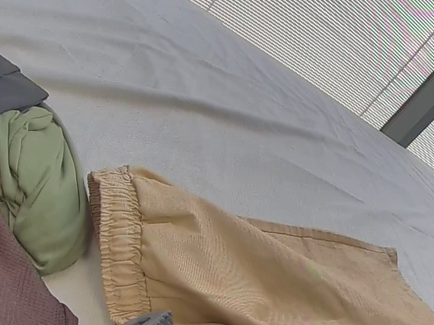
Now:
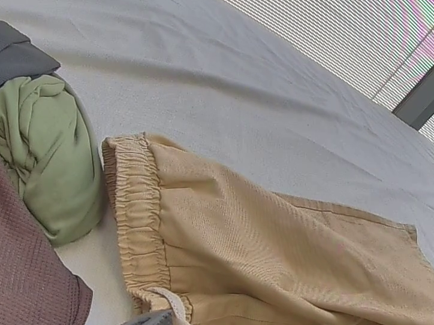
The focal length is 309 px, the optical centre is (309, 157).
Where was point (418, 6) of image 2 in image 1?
[410, 20]
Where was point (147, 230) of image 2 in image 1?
[129, 264]
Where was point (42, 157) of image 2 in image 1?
[30, 192]
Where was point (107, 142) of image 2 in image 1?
[92, 176]
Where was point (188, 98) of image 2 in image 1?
[174, 124]
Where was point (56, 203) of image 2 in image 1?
[43, 236]
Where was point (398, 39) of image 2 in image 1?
[391, 53]
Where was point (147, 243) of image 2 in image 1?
[129, 275]
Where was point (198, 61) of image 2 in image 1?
[185, 84]
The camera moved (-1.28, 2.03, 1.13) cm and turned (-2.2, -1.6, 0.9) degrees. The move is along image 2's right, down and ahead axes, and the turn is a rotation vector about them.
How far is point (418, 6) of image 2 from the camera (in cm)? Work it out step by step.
Same point in image 1: (410, 20)
Lens distortion: too large to triangulate
Estimated depth: about 121.4 cm
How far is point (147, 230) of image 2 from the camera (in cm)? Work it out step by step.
Same point in image 1: (129, 264)
Lens distortion: too large to triangulate
Estimated depth: about 17.9 cm
